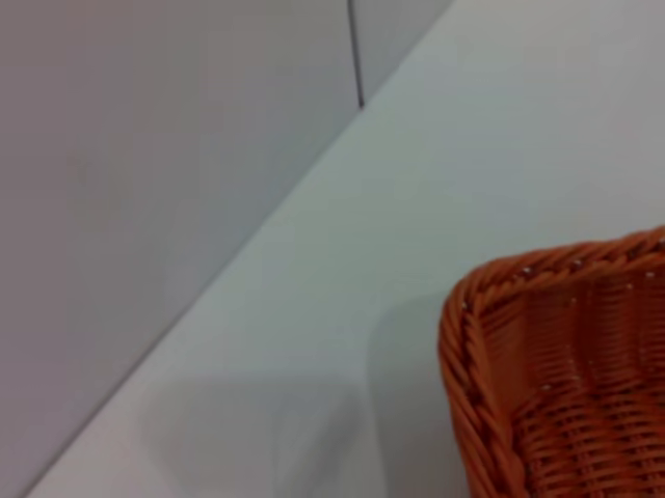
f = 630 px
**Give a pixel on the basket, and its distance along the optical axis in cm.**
(562, 374), 31.8 centimetres

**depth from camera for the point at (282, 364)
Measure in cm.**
34.8 centimetres

